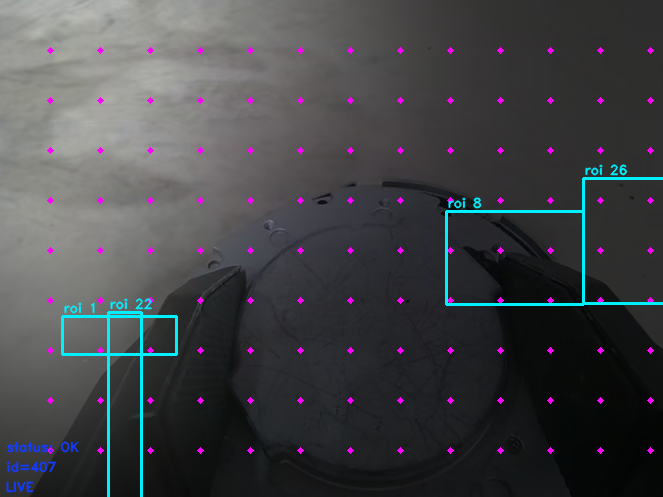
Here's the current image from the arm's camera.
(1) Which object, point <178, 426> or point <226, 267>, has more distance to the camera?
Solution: Point <226, 267> sits farther back.
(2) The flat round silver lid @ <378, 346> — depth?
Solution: Roughly 0.090 m.
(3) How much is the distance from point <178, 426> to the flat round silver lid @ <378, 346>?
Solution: Best guess: 0.043 m.
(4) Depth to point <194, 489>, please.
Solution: Approximately 0.067 m.
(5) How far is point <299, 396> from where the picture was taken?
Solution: 0.085 m, roughly.
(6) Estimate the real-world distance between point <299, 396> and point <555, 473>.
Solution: Looks like 0.048 m.
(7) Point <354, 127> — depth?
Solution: 0.177 m from the camera.
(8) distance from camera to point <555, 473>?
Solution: 0.078 m, roughly.
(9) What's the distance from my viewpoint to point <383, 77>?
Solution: Maybe 0.197 m.
